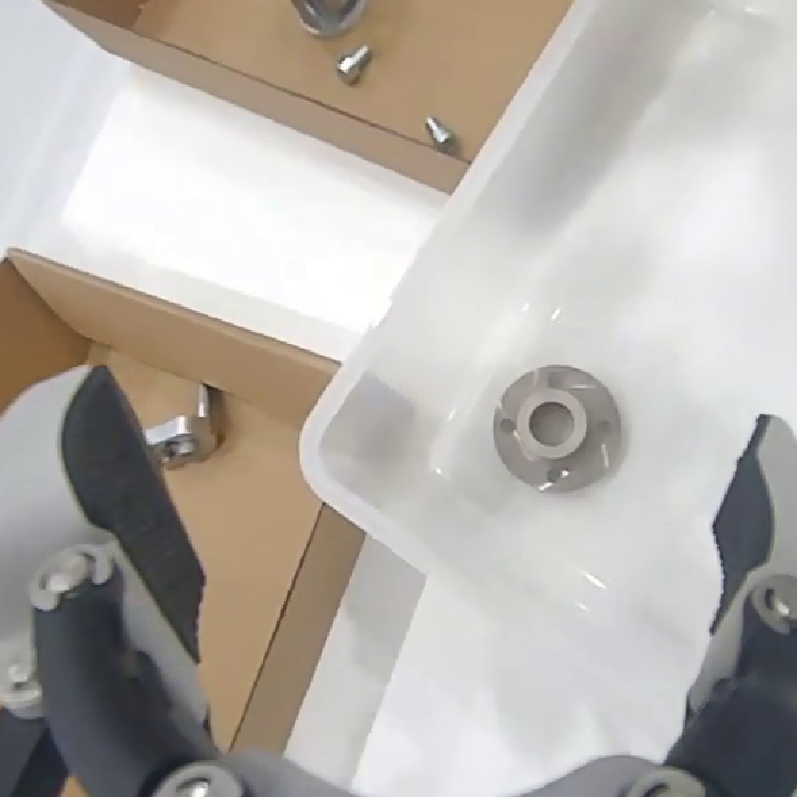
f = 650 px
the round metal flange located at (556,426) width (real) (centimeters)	5.4
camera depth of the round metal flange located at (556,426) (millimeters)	270
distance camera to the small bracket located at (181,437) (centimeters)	32.2
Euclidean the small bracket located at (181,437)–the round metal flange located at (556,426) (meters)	0.182
